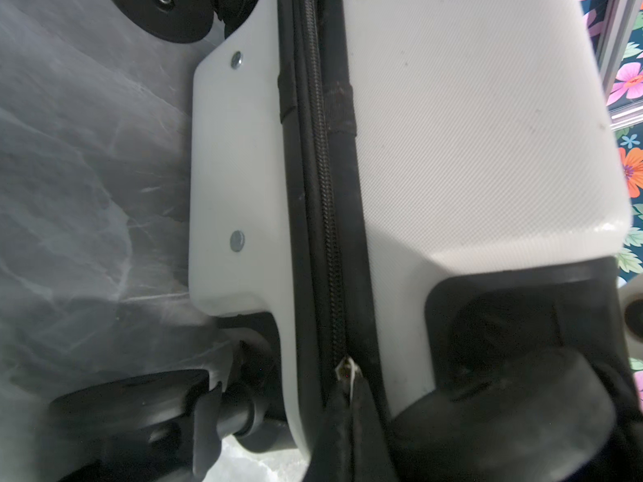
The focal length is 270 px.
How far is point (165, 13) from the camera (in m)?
0.197
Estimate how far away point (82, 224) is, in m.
0.143
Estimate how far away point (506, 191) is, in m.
0.087
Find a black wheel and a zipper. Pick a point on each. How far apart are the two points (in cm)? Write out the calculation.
Black wheel: at (173, 14), depth ≈ 20.1 cm
Zipper: at (318, 135), depth ≈ 11.4 cm
Difference in the image plane ≈ 16.4 cm
Depth difference = 20.1 - 11.4 = 8.7 cm
Straight-line distance = sqrt(difference in the image plane^2 + depth difference^2) = sqrt(16.4^2 + 8.7^2) = 18.6 cm
